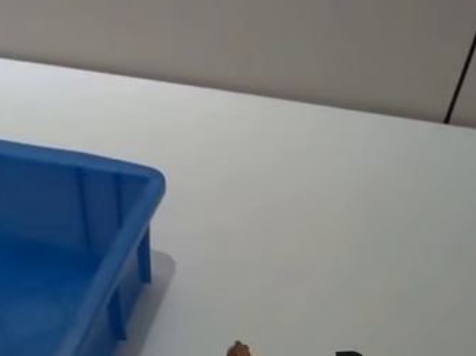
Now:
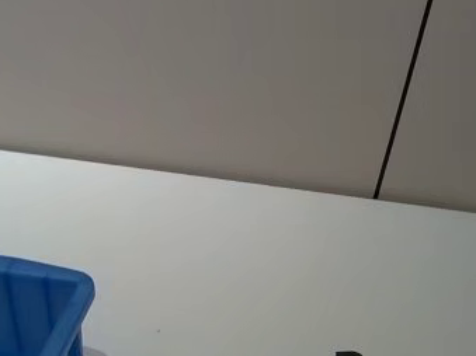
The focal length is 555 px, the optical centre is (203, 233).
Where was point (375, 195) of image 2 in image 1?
[447, 119]
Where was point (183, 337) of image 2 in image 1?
[247, 245]
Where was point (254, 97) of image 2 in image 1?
[326, 11]
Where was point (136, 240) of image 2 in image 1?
[200, 154]
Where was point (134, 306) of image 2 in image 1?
[198, 215]
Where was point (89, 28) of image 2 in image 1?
out of view
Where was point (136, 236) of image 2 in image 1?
[200, 150]
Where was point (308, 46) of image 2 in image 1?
out of view
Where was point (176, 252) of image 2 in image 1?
[240, 167]
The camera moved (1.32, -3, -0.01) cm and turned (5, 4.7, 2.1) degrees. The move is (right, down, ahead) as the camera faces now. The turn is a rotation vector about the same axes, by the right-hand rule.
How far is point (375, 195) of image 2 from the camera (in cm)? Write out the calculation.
Same point in image 1: (447, 119)
Lens distortion: small
Corrected for the turn = (447, 119) rotated by (-5, -4.7, -2.1) degrees = (388, 164)
Parallax in y = 164 - 195 = -31 px
Pixels from centre = 164 - 233 = -69 px
Depth = (focal length * move down - pixels from centre * move ahead) / parallax = (555 * (-3) - (-69) * (-0.01)) / (-31) = (-1665 - 0.69) / (-31) = -1665.69 / (-31) = 53.7 cm
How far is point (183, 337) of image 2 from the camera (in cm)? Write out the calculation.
Same point in image 1: (247, 245)
Lens distortion: small
Corrected for the turn = (247, 245) rotated by (-5, -4.7, -2.1) degrees = (203, 293)
Parallax in y = 293 - 337 = -44 px
Pixels from centre = 293 - 233 = 60 px
Depth = (focal length * move down - pixels from centre * move ahead) / parallax = (555 * (-3) - 60 * (-0.01)) / (-44) = (-1665 - (-0.6)) / (-44) = -1664.4 / (-44) = 37.8 cm
